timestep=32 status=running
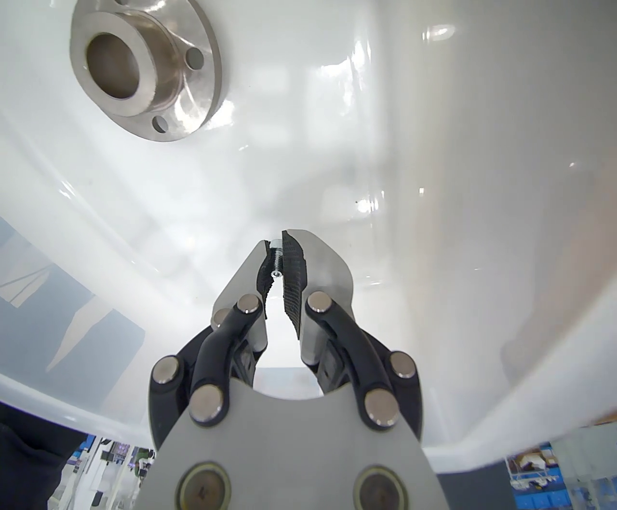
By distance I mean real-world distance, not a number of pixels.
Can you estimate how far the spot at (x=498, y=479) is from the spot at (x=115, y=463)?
17.1 feet.
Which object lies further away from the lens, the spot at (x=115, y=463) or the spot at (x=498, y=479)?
The spot at (x=115, y=463).
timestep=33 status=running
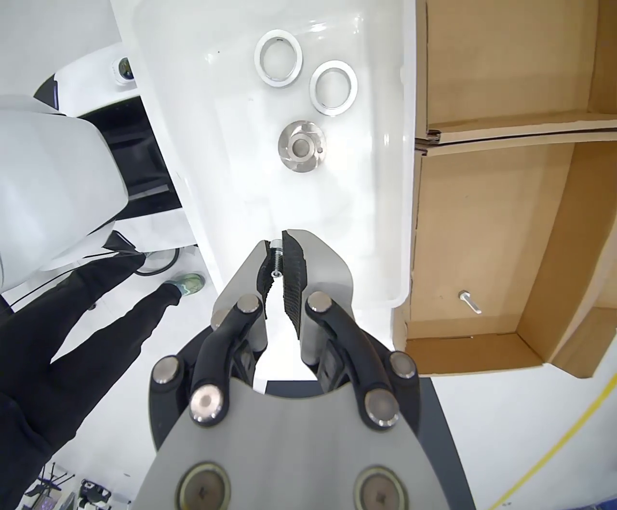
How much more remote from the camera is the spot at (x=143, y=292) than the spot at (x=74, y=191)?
3.6 feet.
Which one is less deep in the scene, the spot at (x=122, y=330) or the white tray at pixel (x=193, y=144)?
The white tray at pixel (x=193, y=144).
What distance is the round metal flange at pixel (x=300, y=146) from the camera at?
0.8 feet.
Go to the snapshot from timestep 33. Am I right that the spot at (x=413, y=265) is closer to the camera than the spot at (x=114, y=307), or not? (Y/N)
Y.
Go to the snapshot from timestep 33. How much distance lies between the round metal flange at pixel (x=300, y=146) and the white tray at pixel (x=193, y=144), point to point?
0.4 feet.
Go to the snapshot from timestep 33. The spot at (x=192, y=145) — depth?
0.9 feet.
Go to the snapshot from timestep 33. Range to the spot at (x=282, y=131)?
0.9 feet.
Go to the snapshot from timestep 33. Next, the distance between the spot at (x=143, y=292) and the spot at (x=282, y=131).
4.9 feet.
